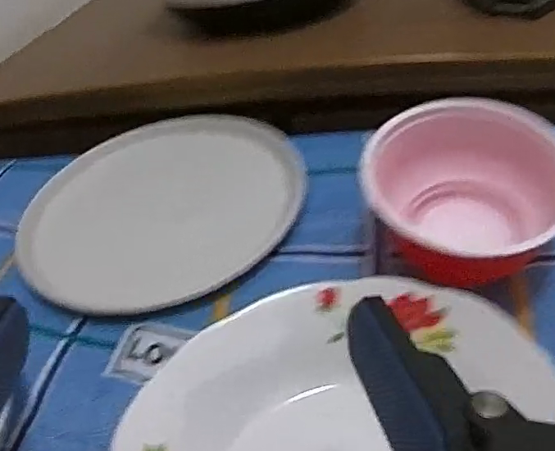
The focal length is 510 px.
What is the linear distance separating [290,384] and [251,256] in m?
0.092

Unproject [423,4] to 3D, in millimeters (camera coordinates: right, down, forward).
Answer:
(152, -211, 449)

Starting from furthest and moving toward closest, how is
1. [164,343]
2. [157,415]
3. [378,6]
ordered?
[378,6] → [164,343] → [157,415]

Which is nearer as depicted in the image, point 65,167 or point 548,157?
point 548,157

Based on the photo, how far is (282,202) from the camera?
1.052ft

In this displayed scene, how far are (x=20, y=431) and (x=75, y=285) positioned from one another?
10.3cm

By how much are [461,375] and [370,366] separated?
116 mm

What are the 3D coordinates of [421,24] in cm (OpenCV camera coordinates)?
(13.5, -17.3, 41.1)

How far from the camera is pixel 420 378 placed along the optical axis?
0.281 feet

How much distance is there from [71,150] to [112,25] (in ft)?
0.691

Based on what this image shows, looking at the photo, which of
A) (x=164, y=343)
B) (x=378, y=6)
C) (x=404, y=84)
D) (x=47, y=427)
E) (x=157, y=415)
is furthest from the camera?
(x=378, y=6)

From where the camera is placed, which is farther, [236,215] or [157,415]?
[236,215]

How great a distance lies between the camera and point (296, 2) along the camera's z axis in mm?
424

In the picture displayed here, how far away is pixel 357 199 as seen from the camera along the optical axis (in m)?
0.316

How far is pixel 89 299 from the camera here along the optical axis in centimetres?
27.7

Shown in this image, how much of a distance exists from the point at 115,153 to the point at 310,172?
165 mm

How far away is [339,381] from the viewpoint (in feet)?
0.714

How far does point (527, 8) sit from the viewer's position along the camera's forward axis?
0.384 meters

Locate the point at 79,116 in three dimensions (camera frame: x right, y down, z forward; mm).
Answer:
(-184, -101, 436)

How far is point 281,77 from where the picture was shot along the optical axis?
0.384 meters

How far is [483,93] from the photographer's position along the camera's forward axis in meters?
0.366

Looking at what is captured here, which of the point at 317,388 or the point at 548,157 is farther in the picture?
the point at 548,157

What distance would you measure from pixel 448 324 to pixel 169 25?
0.454 metres
